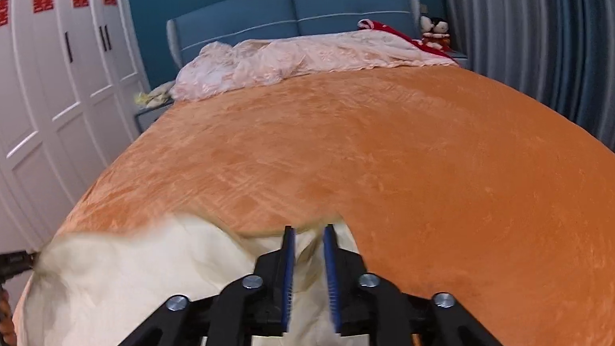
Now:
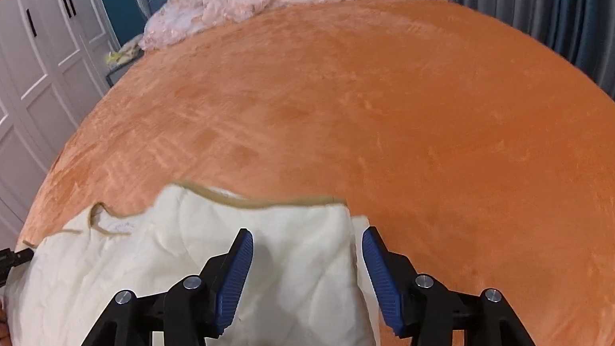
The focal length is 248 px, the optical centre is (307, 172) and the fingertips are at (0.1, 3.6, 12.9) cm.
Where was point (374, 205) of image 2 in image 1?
[381, 267]
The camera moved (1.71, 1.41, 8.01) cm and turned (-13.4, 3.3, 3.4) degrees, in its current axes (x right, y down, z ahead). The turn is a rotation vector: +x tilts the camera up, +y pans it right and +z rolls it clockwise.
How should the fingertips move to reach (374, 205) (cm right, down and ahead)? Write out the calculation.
In image 1: (381, 267)
Lens distortion: small
Without the rotation = (381, 267) rotated by (13.4, -3.3, -3.4) degrees = (365, 200)
Parallax in x = 365 - 374 = -9 px, too small to triangulate
Depth by eye ≈ 21.7 cm
Right of the camera ≈ 6.1 cm
Down from the camera ≈ 3.0 cm
Offset = (right, down, depth) - fingertips = (6.1, 3.0, 21.7) - (0.1, 3.6, 12.9) = (6.0, -0.6, 8.8) cm
Between the fingers? no
